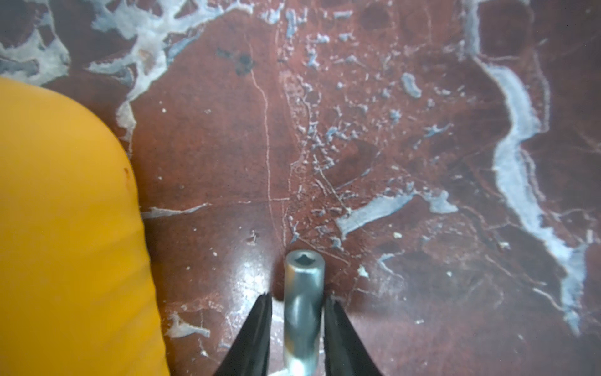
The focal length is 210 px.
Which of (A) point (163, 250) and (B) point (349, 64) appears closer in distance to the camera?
(B) point (349, 64)

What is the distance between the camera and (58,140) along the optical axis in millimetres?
66

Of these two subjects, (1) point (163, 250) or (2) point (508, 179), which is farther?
(1) point (163, 250)

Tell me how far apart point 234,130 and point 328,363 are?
0.10 m

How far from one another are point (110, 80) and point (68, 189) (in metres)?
0.06

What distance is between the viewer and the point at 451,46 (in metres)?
0.08

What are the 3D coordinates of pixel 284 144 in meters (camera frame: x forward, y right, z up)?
(0.092, -0.005, 0.016)

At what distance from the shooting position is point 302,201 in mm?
95

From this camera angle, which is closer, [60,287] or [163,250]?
[60,287]

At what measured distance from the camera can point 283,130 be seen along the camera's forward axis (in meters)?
0.09

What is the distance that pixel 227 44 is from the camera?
0.09m

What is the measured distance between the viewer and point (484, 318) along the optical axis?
95 millimetres

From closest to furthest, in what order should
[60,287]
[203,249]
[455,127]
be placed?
1. [60,287]
2. [455,127]
3. [203,249]

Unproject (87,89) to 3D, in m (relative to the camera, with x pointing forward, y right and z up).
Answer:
(0.097, -0.096, 0.041)

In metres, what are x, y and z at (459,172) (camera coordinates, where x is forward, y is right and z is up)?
(0.087, 0.067, 0.005)

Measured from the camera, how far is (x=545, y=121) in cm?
8.0

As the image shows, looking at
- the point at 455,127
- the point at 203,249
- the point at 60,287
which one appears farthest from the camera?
the point at 203,249

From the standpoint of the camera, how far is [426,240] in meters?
0.09

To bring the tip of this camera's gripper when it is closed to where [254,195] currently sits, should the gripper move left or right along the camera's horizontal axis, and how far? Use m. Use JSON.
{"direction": "left", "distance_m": 0.019}

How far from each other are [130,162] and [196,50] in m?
0.06

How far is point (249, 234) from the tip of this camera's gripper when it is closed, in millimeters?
37

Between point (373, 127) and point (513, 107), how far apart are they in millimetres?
52

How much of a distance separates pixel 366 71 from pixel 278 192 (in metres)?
0.06

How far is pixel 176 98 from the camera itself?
0.09 metres

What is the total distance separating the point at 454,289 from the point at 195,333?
0.13m

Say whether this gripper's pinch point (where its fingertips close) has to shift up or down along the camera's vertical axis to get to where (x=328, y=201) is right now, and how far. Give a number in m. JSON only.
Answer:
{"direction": "up", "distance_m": 0.044}

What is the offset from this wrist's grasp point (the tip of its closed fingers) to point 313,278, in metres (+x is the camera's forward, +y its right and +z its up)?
(-0.011, 0.007, 0.016)
